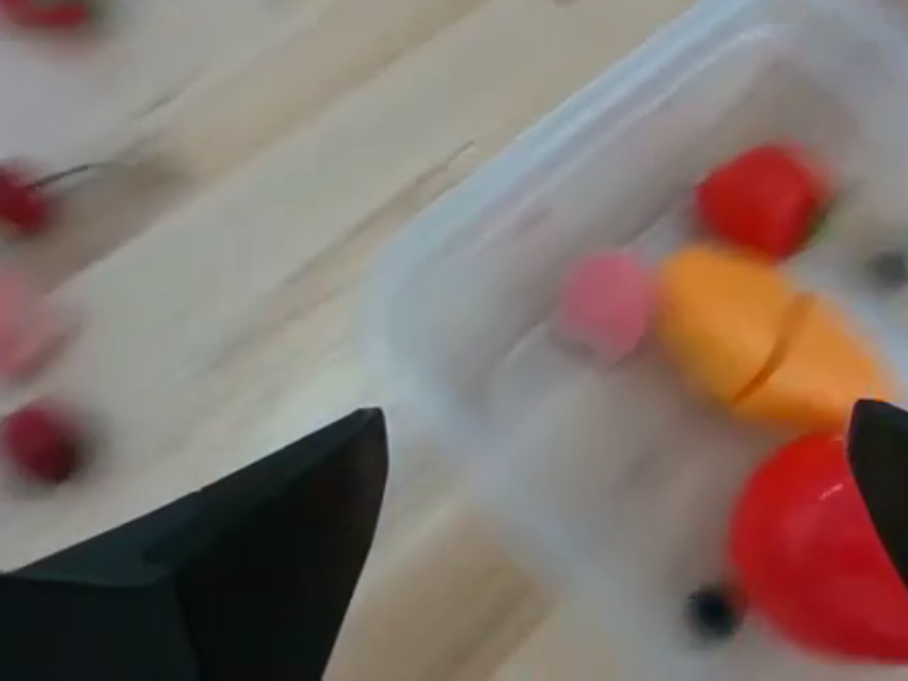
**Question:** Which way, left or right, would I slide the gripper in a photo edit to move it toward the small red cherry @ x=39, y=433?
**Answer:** Left.

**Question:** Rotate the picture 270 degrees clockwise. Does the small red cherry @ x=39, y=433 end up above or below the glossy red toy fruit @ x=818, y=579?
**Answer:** Below.

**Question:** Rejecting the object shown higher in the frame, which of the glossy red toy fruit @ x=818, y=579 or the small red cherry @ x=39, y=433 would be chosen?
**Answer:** The glossy red toy fruit.

